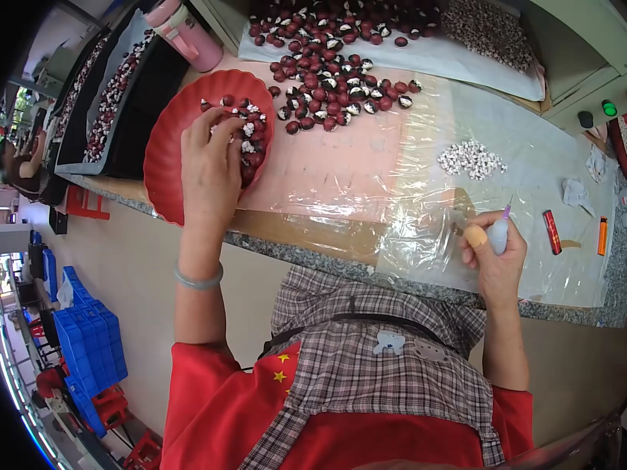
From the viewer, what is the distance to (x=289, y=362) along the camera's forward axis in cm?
22.7

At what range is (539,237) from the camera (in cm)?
25.5

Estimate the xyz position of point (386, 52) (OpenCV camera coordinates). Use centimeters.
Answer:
(10.4, -28.8, 28.5)

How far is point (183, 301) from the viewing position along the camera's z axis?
0.877ft

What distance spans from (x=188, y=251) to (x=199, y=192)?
7.1cm

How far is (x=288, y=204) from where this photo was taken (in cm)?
32.8

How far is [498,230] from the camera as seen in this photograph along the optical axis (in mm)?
191

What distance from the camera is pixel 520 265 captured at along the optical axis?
0.619ft

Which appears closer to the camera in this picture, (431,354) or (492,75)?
(431,354)

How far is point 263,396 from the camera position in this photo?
7.26 inches

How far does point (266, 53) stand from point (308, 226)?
0.312m

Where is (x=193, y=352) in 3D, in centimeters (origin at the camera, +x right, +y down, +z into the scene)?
(-15.8, 14.6, 25.2)

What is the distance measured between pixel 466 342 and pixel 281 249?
392 millimetres

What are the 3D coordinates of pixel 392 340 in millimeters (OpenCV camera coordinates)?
(85, 118, 241)

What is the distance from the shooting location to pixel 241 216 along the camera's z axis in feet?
1.155

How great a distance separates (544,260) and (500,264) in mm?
181

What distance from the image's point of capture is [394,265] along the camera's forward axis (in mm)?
303

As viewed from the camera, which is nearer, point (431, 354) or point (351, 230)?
point (431, 354)

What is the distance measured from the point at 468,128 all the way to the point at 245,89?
0.351 meters

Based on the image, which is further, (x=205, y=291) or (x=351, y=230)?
(x=351, y=230)

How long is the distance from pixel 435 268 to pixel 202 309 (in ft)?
1.021
